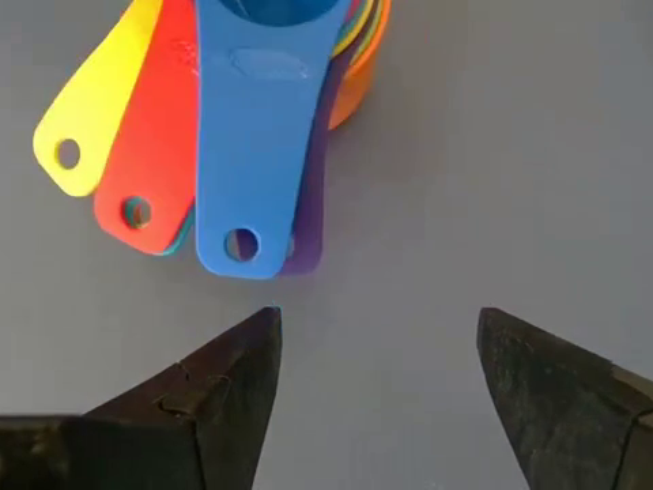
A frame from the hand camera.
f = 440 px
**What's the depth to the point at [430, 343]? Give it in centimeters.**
18.8 centimetres

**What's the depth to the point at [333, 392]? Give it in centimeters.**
18.6 centimetres

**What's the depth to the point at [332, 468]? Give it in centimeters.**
18.1 centimetres

